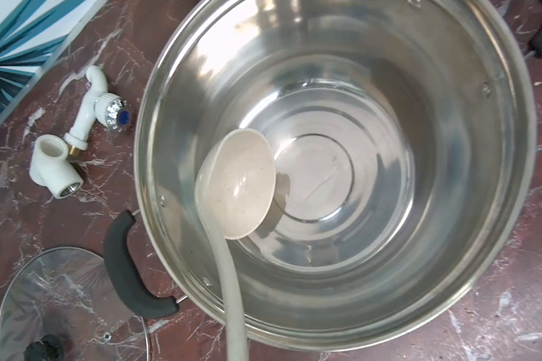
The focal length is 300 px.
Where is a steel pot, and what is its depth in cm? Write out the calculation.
Pixel: (461, 110)
Opposite edges: (133, 154), (534, 154)
Size in pixels = 534 - 133 = 401 px
Actual size ≈ 25.7 cm
Distance from the camera = focal length * actual size / size in pixels = 300 * 25.7 / 401 = 19.2 cm
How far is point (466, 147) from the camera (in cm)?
21.2
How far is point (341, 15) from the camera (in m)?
0.236
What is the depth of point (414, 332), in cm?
28.6
